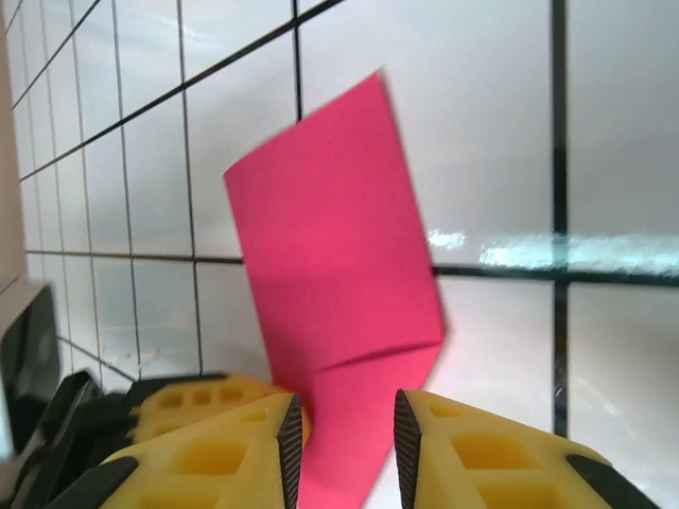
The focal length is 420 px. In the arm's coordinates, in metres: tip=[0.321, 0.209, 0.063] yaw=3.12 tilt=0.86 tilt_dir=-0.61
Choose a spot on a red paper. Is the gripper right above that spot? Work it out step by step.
Red paper: at (335, 253)
Spot straight below the gripper: (465, 363)
Error right in the picture ≈ -0.054 m
Error up in the picture ≈ 0.034 m
Picture right, in the arm's axes = (cos(yaw), sin(yaw)) = (cos(3.12), sin(3.12)) = (-1.000, 0.022)
Picture up, in the arm's axes = (-sin(yaw), cos(yaw)) = (-0.022, -1.000)
Move = error right × picture right + error up × picture up = -0.054 × (-1.000, 0.022) + 0.034 × (-0.022, -1.000) = (0.053, -0.035) m
New position = tip + move = (0.321, 0.209) + (0.053, -0.035) = (0.374, 0.174) m
Distance to move = √(0.053² + (-0.035)²) = 0.064 m
Lined up (within 0.02 m)? 0.064 ≥ 0.02, so no
